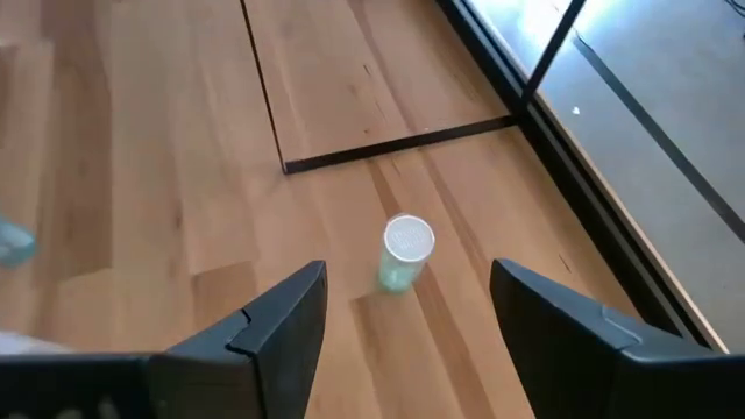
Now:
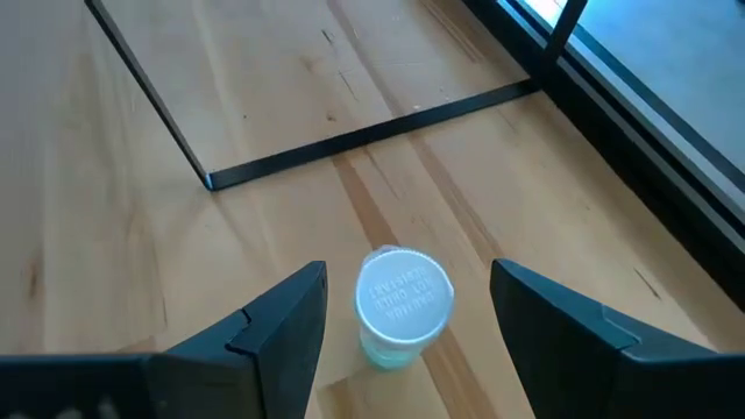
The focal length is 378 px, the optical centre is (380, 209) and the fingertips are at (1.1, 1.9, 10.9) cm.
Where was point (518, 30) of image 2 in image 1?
[504, 80]
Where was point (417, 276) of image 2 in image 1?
[418, 231]
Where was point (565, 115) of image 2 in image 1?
[531, 146]
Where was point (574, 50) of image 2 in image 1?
[540, 99]
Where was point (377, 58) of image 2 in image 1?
[402, 90]
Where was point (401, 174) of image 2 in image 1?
[412, 177]
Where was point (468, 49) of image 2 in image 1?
[468, 89]
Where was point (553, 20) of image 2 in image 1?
[528, 75]
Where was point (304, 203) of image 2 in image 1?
[346, 189]
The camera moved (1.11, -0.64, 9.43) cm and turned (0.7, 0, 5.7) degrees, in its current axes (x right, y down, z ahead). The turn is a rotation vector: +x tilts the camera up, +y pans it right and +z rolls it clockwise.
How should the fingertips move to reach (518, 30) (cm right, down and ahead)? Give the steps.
Same point in image 1: (504, 80)
Lens distortion: small
With the camera's turn undone = (504, 80) rotated by (-0.7, 0, -5.7) degrees = (490, 74)
Disparity in y = 74 - 30 = 44 px
Pixels from centre = 74 - 209 = -135 px
Depth = (focal length · move down - pixels from centre · move ahead) / disparity = (378 · (-0.64) - (-135) · 9.43) / 44 = (-241.92 - (-1273.05)) / 44 = 1031.13 / 44 = 23.4 cm
Right of the camera = (x - centre x) · depth / focal length = (518 - 380) · 23.4 / 378 = 8.5 cm
Down from the camera = (y - centre y) · depth / focal length = (30 - 209) · 23.4 / 378 = -11.1 cm
From the fingertips = (right, down, depth) - fingertips = (8.5, -11.1, 23.4) - (1.1, 1.9, 10.9) = (7.4, -13.0, 12.5) cm
Between the fingers? no
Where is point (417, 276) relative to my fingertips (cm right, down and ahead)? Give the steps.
Same point in image 1: (418, 231)
Lens distortion: small
With the camera's turn undone = (418, 231) rotated by (-0.7, 0, -5.7) degrees = (420, 232)
Disparity in y = 232 - 276 = -44 px
Pixels from centre = 232 - 209 = 23 px
Depth = (focal length · move down - pixels from centre · move ahead) / disparity = (378 · (-0.64) - 23 · 9.43) / (-44) = (-241.92 - 216.89) / (-44) = -458.81 / (-44) = 10.4 cm
Right of the camera = (x - centre x) · depth / focal length = (417 - 380) · 10.4 / 378 = 1.0 cm
Down from the camera = (y - centre y) · depth / focal length = (276 - 209) · 10.4 / 378 = 1.8 cm
From the fingertips = (right, down, depth) - fingertips = (1.0, 1.8, 10.4) - (1.1, 1.9, 10.9) = (-0.1, -0.1, -0.5) cm
Between the fingers? yes
